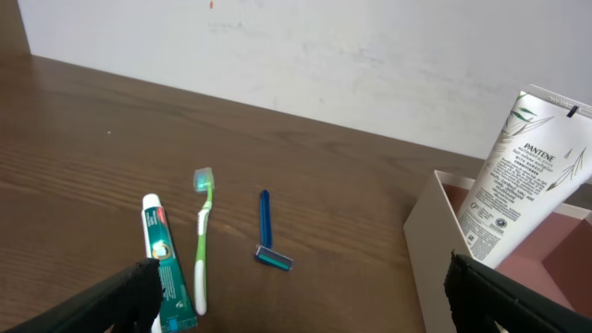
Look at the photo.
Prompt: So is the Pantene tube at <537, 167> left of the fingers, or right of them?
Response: right

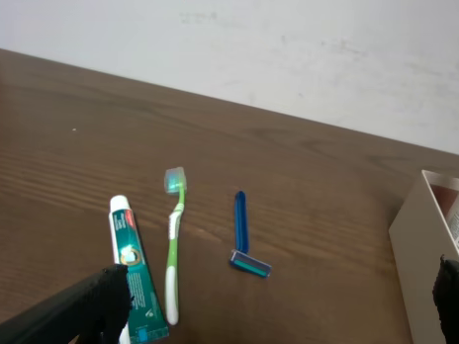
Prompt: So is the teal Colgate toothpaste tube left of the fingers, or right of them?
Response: left

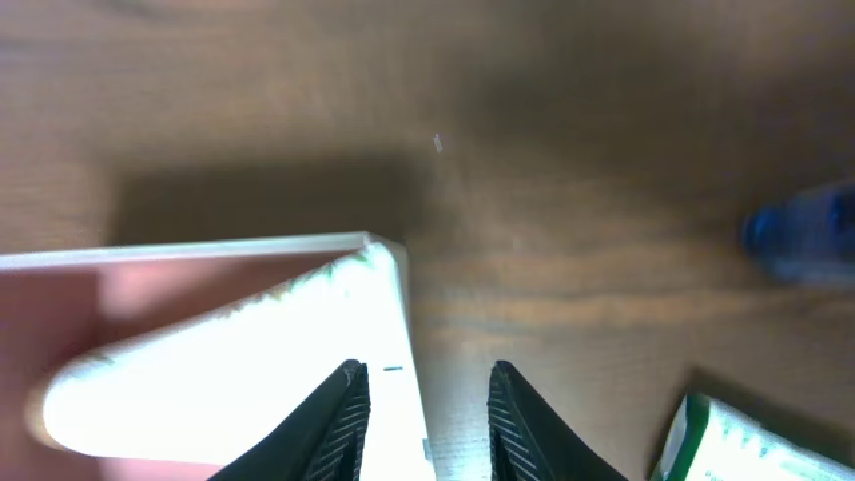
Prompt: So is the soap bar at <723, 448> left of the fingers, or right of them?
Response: right

